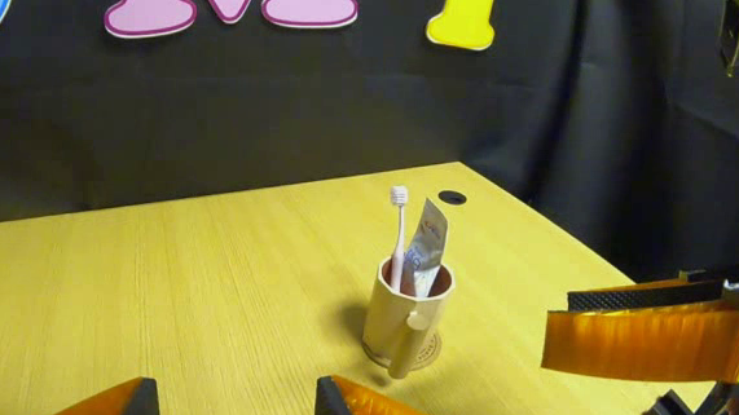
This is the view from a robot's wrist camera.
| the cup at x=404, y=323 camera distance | 35.0 centimetres |
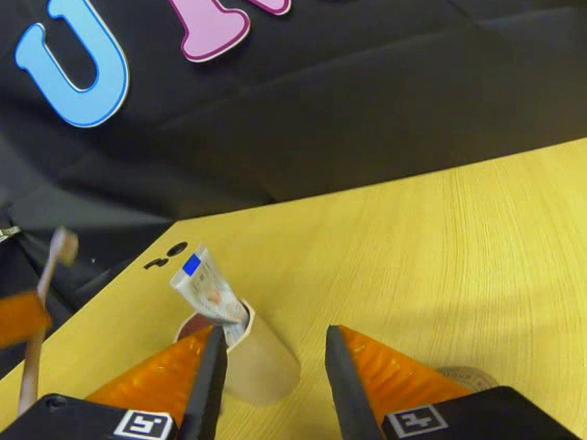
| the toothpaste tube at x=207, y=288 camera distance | 24.2 centimetres |
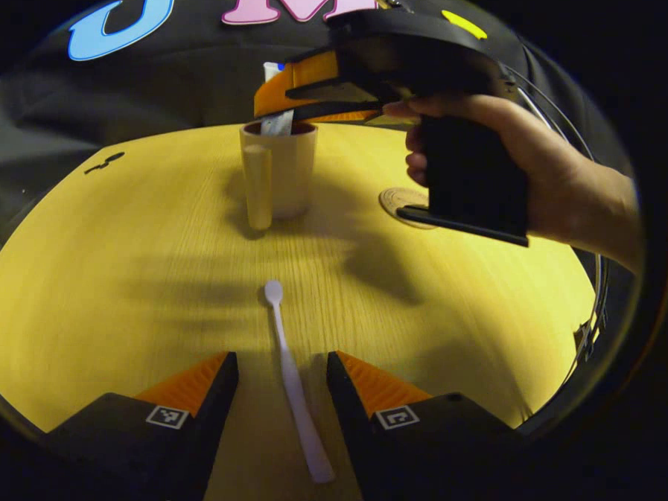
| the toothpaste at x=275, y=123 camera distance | 17.8 centimetres |
